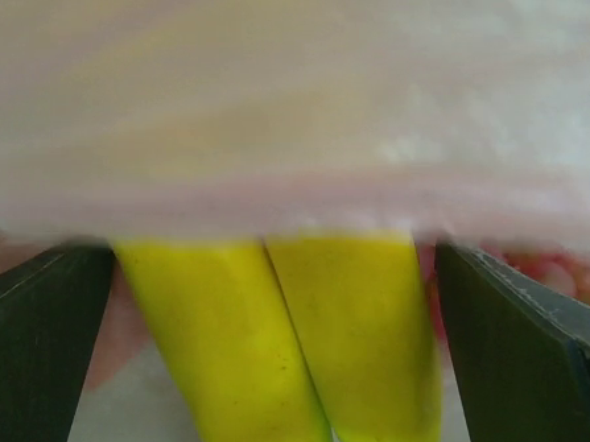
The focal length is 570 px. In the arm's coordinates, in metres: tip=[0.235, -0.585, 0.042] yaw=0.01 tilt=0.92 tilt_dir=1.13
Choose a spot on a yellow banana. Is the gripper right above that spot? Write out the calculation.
Yellow banana: at (205, 285)
Where the gripper would land: (271, 245)
Gap right in the image ≈ -0.023 m
Gap up in the image ≈ -0.004 m
Image right, in the arm's axes = (cos(yaw), sin(yaw)) = (cos(0.01), sin(0.01)) = (1.000, 0.010)
Image up, in the arm's axes = (-sin(yaw), cos(yaw)) = (-0.010, 1.000)
Move = gap right · image right + gap up · image up = -0.023 · (1.000, 0.010) + (-0.004) · (-0.010, 1.000) = (-0.023, -0.004) m
New position = tip + move = (0.235, -0.585) + (-0.023, -0.004) = (0.212, -0.589) m
Distance to move = √((-0.023)² + (-0.004)²) = 0.023 m
Lined up (within 0.02 m)? 0.023 ≥ 0.02, so no
